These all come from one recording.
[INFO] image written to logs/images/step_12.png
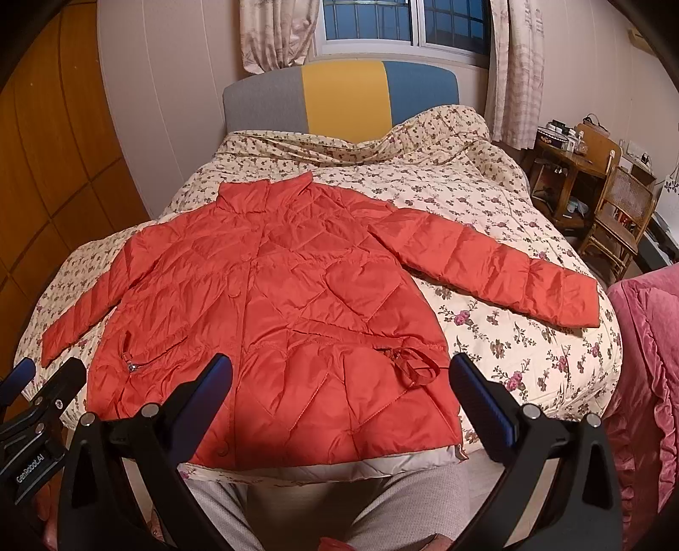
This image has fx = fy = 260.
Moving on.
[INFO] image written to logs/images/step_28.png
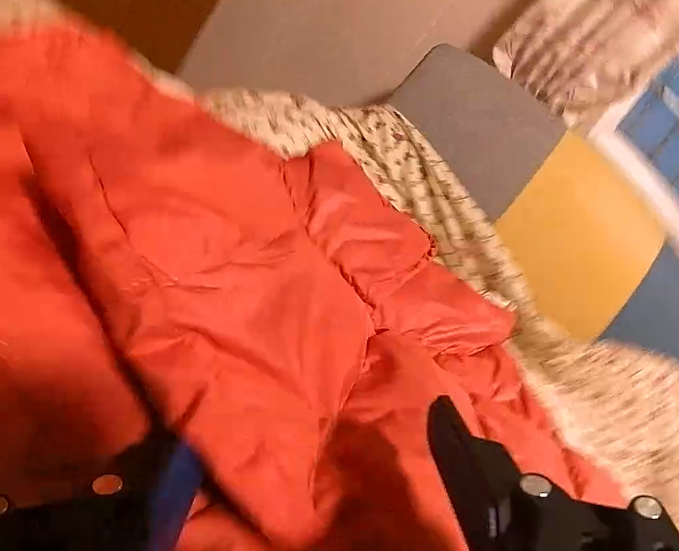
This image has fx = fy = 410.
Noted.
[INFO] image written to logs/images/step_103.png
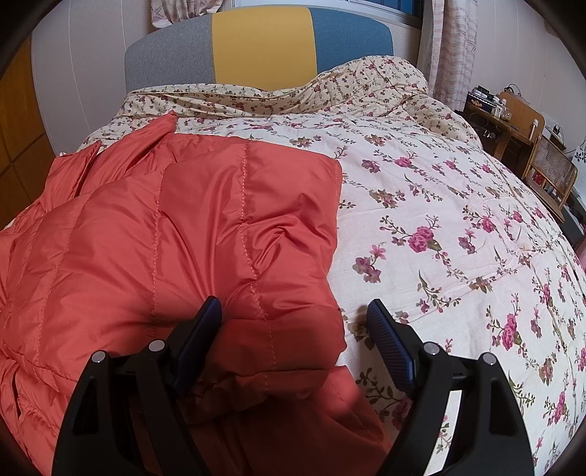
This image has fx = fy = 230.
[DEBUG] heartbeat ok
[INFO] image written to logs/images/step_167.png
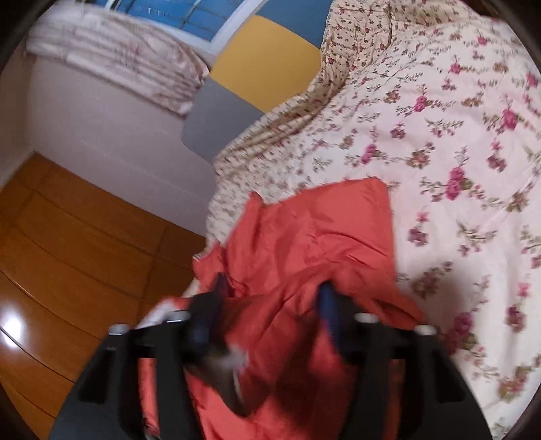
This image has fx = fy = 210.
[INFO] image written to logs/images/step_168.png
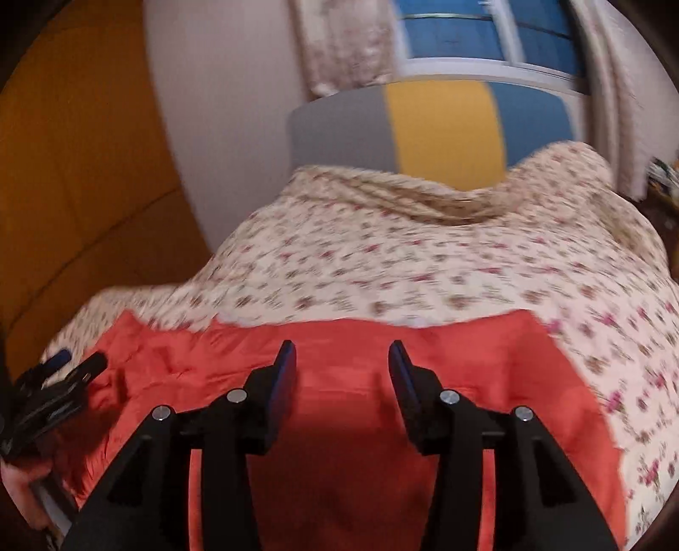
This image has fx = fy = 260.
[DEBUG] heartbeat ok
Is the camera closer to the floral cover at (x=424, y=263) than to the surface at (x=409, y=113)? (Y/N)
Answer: Y
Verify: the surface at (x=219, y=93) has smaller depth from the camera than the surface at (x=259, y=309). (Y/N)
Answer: N
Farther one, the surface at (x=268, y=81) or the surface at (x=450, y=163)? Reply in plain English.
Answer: Between the surface at (x=450, y=163) and the surface at (x=268, y=81), the one that lies farther from the camera is the surface at (x=268, y=81).
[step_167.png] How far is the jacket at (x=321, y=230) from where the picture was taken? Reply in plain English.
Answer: In camera coordinates, the jacket at (x=321, y=230) has a depth of 0.176 m.
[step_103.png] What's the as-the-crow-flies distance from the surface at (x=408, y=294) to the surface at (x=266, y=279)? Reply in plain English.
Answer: Going straight from the surface at (x=408, y=294) to the surface at (x=266, y=279) covers 0.088 m.
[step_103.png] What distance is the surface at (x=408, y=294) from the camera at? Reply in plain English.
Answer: The surface at (x=408, y=294) has a depth from the camera of 0.127 m.
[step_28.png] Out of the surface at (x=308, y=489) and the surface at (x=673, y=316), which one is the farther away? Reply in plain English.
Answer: Of the surface at (x=308, y=489) and the surface at (x=673, y=316), the more remote from the camera is the surface at (x=673, y=316).
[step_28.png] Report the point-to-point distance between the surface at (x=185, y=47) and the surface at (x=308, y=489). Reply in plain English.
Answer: The actual distance between the surface at (x=185, y=47) and the surface at (x=308, y=489) is close to 1.786 m.
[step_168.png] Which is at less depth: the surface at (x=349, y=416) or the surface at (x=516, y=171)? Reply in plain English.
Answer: Of the surface at (x=349, y=416) and the surface at (x=516, y=171), nearest the camera position is the surface at (x=349, y=416).
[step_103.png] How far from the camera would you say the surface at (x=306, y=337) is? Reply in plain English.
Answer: The surface at (x=306, y=337) sits 0.091 m from the camera.
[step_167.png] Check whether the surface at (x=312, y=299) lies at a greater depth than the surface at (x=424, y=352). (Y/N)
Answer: Y
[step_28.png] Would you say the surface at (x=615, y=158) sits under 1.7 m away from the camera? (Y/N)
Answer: Y
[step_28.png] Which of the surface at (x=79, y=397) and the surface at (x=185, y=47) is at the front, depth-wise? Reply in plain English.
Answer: Out of the surface at (x=79, y=397) and the surface at (x=185, y=47), closest to the camera is the surface at (x=79, y=397).
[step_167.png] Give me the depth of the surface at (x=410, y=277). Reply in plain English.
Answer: The distance between the lens and the surface at (x=410, y=277) is 0.135 m.
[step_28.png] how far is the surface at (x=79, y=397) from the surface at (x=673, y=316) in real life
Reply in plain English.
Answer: Going straight from the surface at (x=673, y=316) to the surface at (x=79, y=397) covers 1.177 m.
